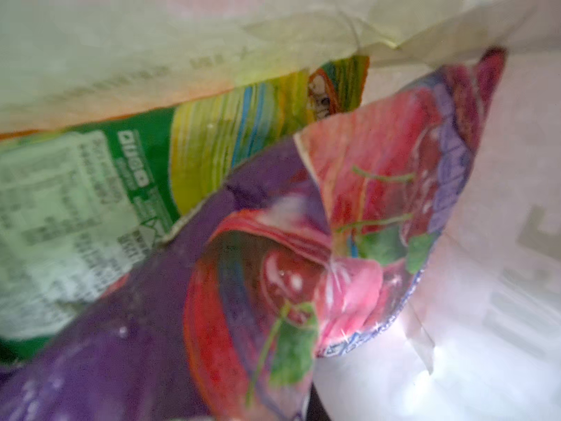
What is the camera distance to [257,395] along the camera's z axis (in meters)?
0.055

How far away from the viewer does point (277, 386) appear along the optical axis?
0.181 ft

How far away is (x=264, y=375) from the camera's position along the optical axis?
2.08 inches

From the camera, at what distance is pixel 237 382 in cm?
4.9

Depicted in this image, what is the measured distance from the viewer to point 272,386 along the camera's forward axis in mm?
55

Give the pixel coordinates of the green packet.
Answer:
(146, 160)

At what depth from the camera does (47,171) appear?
59 millimetres

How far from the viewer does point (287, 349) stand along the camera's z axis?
0.045 m
